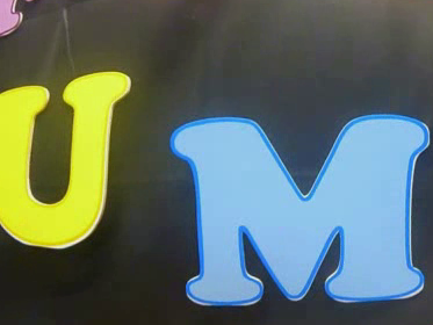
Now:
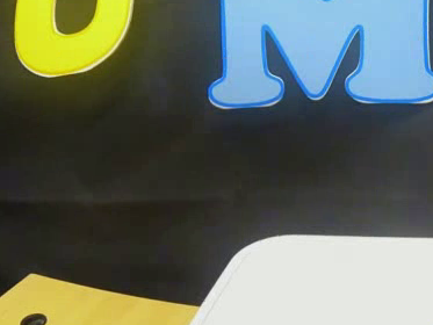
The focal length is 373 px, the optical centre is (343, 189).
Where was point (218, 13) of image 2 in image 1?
[194, 207]
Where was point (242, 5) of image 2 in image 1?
[217, 203]
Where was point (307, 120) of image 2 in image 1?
[287, 314]
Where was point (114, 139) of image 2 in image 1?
[94, 312]
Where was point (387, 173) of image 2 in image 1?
out of view
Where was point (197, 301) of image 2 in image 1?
out of view
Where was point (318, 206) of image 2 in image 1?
out of view
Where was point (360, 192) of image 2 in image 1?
out of view
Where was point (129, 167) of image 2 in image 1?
out of view
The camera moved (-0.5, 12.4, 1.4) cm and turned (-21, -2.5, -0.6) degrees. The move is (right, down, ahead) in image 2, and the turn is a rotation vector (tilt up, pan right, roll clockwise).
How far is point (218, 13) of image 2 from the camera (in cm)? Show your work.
Same point in image 1: (194, 207)
Lens distortion: too large to triangulate
Depth ≈ 45.4 cm
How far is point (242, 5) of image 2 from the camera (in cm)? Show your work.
Same point in image 1: (217, 203)
Lens distortion: too large to triangulate
Depth ≈ 44.8 cm
